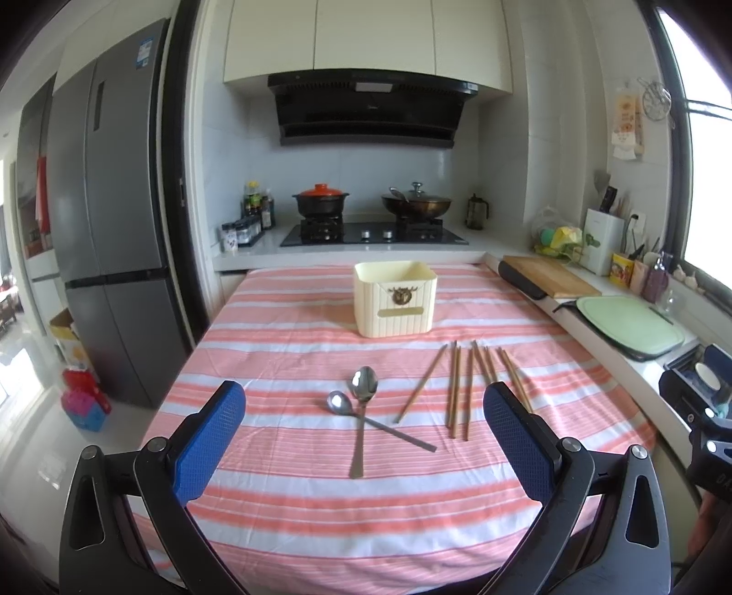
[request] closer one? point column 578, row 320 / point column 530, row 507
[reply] point column 530, row 507
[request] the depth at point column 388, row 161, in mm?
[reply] ~1364 millimetres
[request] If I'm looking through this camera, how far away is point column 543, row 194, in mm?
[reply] ~997 millimetres
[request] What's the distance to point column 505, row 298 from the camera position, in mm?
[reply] ~762 millimetres
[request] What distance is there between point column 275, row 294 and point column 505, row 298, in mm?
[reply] ~668 millimetres
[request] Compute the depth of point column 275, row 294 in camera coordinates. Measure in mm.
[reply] ~770 millimetres
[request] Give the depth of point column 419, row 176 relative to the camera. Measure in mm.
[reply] ~1406 millimetres
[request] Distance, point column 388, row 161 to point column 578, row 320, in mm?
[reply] ~1209 millimetres
